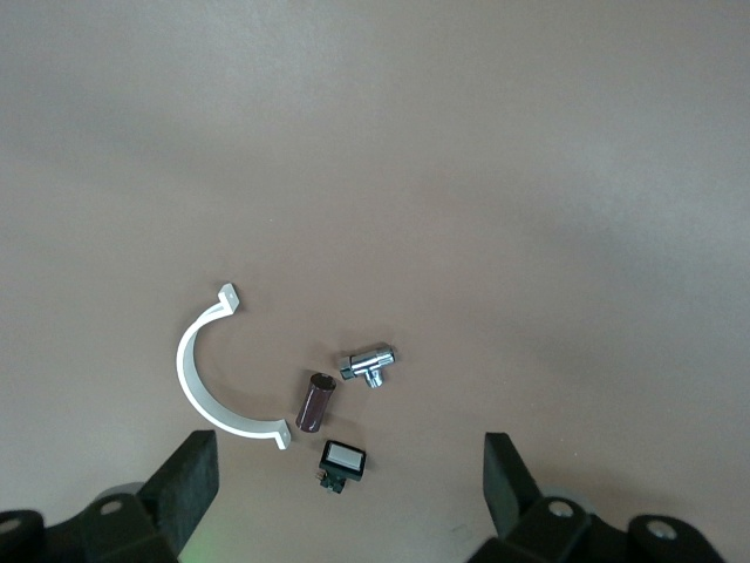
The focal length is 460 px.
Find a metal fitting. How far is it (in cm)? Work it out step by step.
Location: (366, 364)
Edge pixels: (342, 377), (389, 364)
Size in pixels = √((389 − 342)² + (377 − 364)²) = 49 px
Physical size ≈ 5.1 cm
Depth = focal length × physical size / size in pixels = 460 × 5.1 / 49 = 47.9 cm
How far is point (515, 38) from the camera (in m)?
0.382
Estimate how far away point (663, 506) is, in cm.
53.4
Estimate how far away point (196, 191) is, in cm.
44.7
